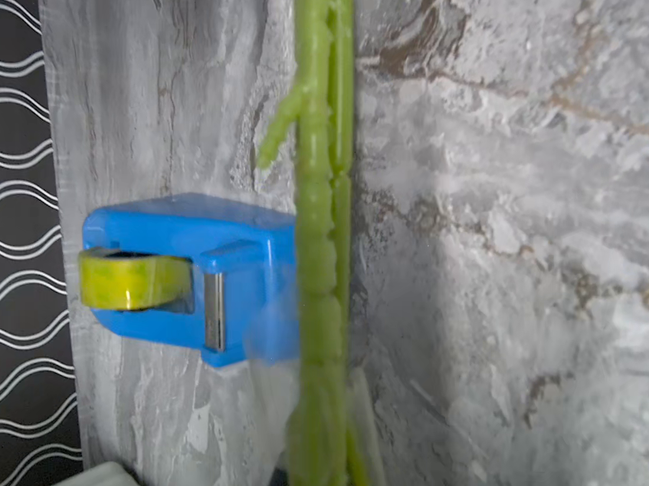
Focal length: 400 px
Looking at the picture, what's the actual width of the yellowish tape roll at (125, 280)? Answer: 1.8 cm
